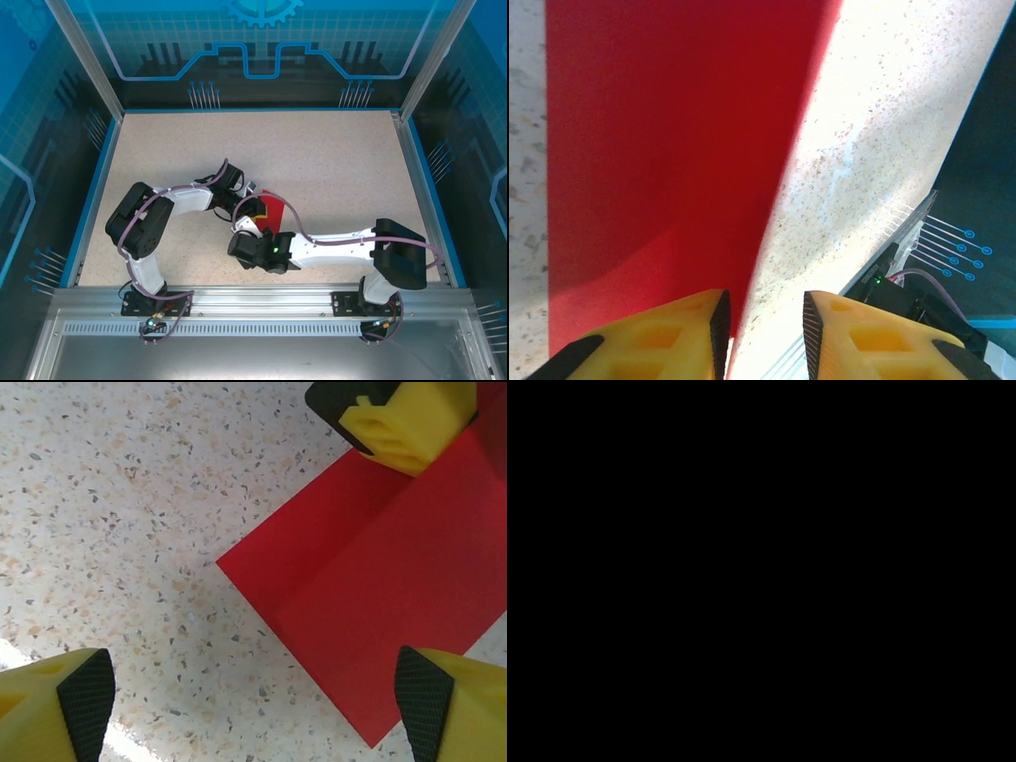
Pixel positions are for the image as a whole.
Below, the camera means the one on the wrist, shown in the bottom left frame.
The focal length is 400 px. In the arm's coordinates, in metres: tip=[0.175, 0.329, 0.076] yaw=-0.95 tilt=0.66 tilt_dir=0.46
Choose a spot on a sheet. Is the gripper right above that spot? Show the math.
Sheet: at (401, 578)
Going straight down, the gripper lands at: (234, 640)
Gap right in the picture ≈ 0.068 m
Gap up in the picture ≈ 0.023 m
Picture right, in the arm's axes = (cos(yaw), sin(yaw)) = (cos(-0.95), sin(-0.95)) = (0.582, -0.813)
Picture up, in the arm's axes = (-sin(yaw), cos(yaw)) = (0.813, 0.582)
Move = gap right * picture right + gap up * picture up = 0.068 * (0.582, -0.813) + 0.023 * (0.813, 0.582) = (0.058, -0.042) m
Goal = tip + move = (0.175, 0.329) + (0.058, -0.042) = (0.233, 0.287) m
Length of the move = sqrt(0.058^2 + (-0.042)^2) = 0.072 m
Lined up (within 0.02 m)? 0.072 >= 0.02, so no
